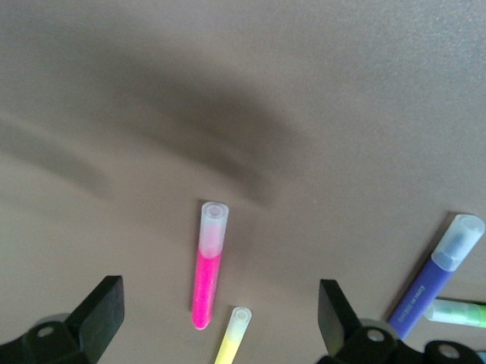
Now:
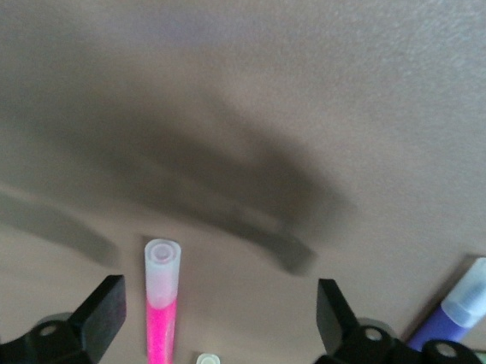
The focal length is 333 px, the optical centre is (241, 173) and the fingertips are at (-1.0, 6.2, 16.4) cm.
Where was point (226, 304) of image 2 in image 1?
[260, 258]
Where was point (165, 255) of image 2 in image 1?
[217, 213]
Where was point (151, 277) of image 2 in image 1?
[204, 230]
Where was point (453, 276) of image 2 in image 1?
[439, 230]
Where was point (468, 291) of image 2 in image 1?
[450, 242]
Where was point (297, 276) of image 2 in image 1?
[318, 234]
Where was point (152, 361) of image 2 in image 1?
[197, 309]
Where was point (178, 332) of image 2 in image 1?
[219, 284]
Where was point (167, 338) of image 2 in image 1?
[211, 287]
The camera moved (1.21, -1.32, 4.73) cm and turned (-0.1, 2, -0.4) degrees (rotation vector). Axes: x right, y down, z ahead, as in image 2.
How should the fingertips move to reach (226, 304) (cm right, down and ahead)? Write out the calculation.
Same point in image 1: (260, 258)
Lens distortion: small
Corrected for the turn = (260, 258) rotated by (0.1, -2, 0.4) degrees = (248, 257)
Disparity in y = 257 - 304 = -47 px
Pixels from centre = 257 - 173 = 84 px
Depth = (focal length · move down - pixels from centre · move ahead) / disparity = (333 · (-1.32) - 84 · 4.73) / (-47) = (-439.56 - 397.32) / (-47) = -836.88 / (-47) = 17.8 cm
Right of the camera = (x - centre x) · depth / focal length = (226 - 241) · 17.8 / 333 = -0.8 cm
Down from the camera = (y - centre y) · depth / focal length = (304 - 173) · 17.8 / 333 = 7.0 cm
Offset = (right, down, depth) - fingertips = (-0.8, 7.0, 17.8) - (-1.0, 6.2, 16.4) = (0.2, 0.8, 1.4) cm
Between the fingers? maybe
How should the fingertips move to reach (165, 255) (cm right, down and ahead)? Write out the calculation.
Same point in image 1: (217, 213)
Lens distortion: small
Corrected for the turn = (217, 213) rotated by (0.1, -2, 0.4) degrees = (205, 212)
Disparity in y = 212 - 255 = -43 px
Pixels from centre = 212 - 173 = 39 px
Depth = (focal length · move down - pixels from centre · move ahead) / disparity = (333 · (-1.32) - 39 · 4.73) / (-43) = (-439.56 - 184.47) / (-43) = -624.03 / (-43) = 14.5 cm
Right of the camera = (x - centre x) · depth / focal length = (165 - 241) · 14.5 / 333 = -3.3 cm
Down from the camera = (y - centre y) · depth / focal length = (255 - 173) · 14.5 / 333 = 3.6 cm
Offset = (right, down, depth) - fingertips = (-3.3, 3.6, 14.5) - (-1.0, 6.2, 16.4) = (-2.3, -2.6, -1.9) cm
Between the fingers? no
